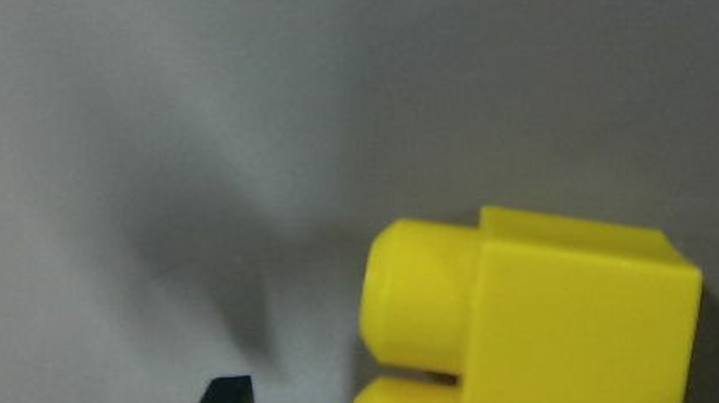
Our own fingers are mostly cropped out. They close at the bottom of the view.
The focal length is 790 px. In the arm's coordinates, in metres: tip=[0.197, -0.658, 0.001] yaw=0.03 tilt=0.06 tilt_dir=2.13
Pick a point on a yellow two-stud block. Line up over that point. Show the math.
Yellow two-stud block: at (575, 357)
Going straight down, the gripper lands at: (502, 385)
Offset right in the picture ≈ 0.011 m
Offset up in the picture ≈ 0.019 m
Picture right, in the arm's axes = (cos(yaw), sin(yaw)) = (cos(0.03), sin(0.03)) = (1.000, 0.030)
Picture up, in the arm's axes = (-sin(yaw), cos(yaw)) = (-0.030, 1.000)
Move = offset right × picture right + offset up × picture up = 0.011 × (1.000, 0.030) + 0.019 × (-0.030, 1.000) = (0.010, 0.019) m
New position = tip + move = (0.197, -0.658) + (0.010, 0.019) = (0.207, -0.639) m
Distance to move = √(0.010² + 0.019²) = 0.021 m
Lined up before moving (within 0.02 m)? 0.021 ≥ 0.02, so no
